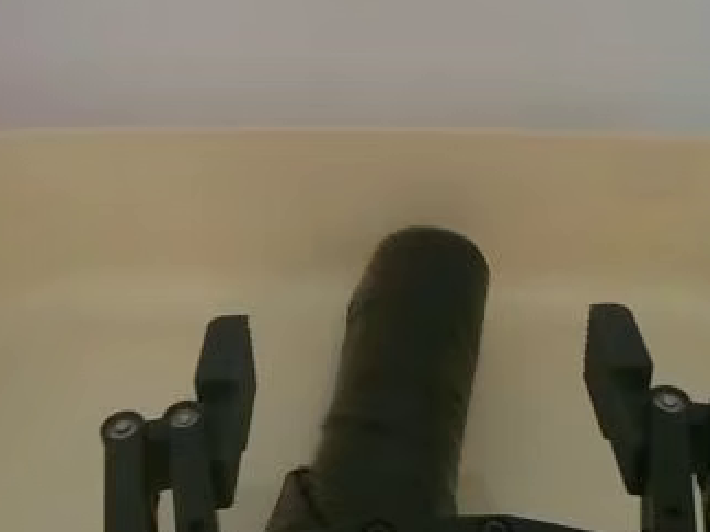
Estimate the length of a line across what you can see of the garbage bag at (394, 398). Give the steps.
True span ≈ 4.3 cm
Edge pixels: (335, 377), (465, 425)
Span in pixels = √((465 − 335)² + (425 − 377)²) = 139 px
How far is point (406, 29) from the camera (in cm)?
37.9
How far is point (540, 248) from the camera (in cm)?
35.5
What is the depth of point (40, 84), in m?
0.401
